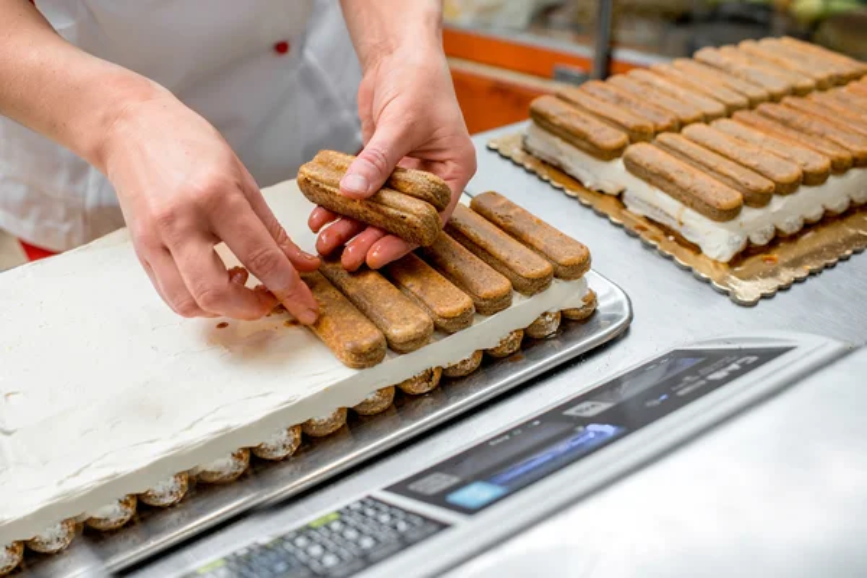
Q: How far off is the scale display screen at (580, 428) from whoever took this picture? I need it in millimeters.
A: The scale display screen at (580, 428) sits 652 millimeters from the camera.
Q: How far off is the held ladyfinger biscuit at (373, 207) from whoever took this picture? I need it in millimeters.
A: The held ladyfinger biscuit at (373, 207) sits 758 millimeters from the camera.
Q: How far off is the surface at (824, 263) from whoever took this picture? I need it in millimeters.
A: The surface at (824, 263) sits 878 millimeters from the camera.
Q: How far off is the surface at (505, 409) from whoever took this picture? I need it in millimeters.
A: The surface at (505, 409) sits 747 millimeters from the camera.
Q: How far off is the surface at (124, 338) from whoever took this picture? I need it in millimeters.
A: The surface at (124, 338) sits 737 millimeters from the camera.
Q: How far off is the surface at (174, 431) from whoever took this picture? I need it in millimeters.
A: The surface at (174, 431) sits 678 millimeters from the camera.
